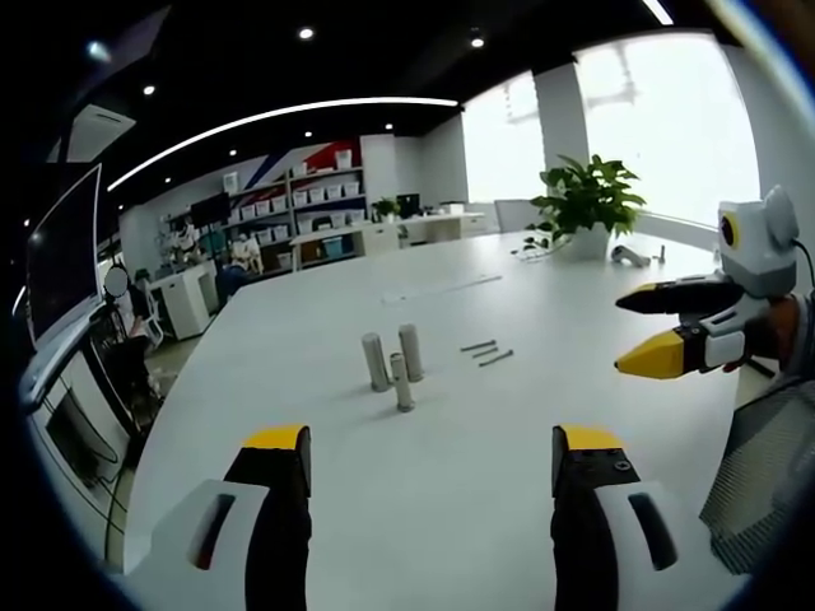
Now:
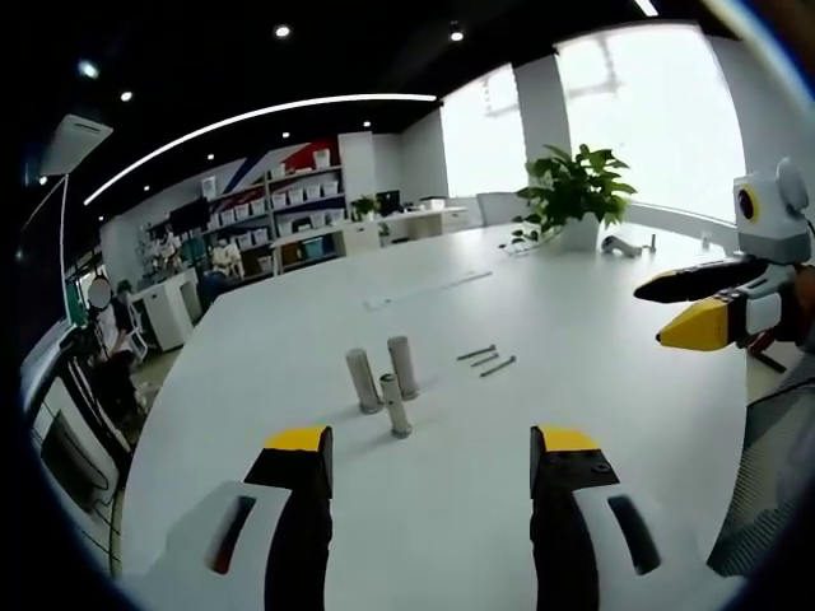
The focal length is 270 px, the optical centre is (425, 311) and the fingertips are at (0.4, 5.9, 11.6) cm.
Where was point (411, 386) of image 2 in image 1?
[418, 370]
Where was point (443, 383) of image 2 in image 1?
[446, 370]
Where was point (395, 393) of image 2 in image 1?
[402, 373]
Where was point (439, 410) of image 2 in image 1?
[441, 391]
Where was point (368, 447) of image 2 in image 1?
[375, 419]
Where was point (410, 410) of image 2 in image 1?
[415, 390]
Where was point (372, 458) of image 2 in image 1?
[378, 430]
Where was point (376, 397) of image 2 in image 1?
[386, 378]
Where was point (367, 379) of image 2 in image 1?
[379, 362]
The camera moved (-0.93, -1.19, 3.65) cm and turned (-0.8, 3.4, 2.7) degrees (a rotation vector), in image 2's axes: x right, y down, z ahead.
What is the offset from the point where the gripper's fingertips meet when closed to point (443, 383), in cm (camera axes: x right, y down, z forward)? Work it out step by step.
Match in image 1: (446, 370)
Lens distortion: small
Without the rotation = (446, 370) rotated by (0.8, -3.4, -2.7) degrees = (433, 365)
Parallax in y = 365 - 383 = -18 px
Pixels from centre = 365 - 311 = 54 px
Depth = (focal length * move down - pixels from centre * move ahead) / parallax = (270 * (-1.19) - 54 * 3.65) / (-18) = (-321.3 - 197.1) / (-18) = -518.4 / (-18) = 28.8 cm
Right of the camera ≈ 2.0 cm
Down from the camera ≈ 7.9 cm
Offset = (right, down, depth) - fingertips = (2.0, 7.9, 28.8) - (0.4, 5.9, 11.6) = (1.6, 2.0, 17.2) cm
Is that point where the fingertips would close? no
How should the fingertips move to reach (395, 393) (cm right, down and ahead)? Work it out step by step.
Match in image 1: (402, 373)
Lens distortion: too large to triangulate
Depth ≈ 20.5 cm
Right of the camera ≈ -2.3 cm
Down from the camera ≈ 6.5 cm
Offset = (right, down, depth) - fingertips = (-2.3, 6.5, 20.5) - (0.4, 5.9, 11.6) = (-2.7, 0.6, 8.9) cm
Is that point where the fingertips would close? no
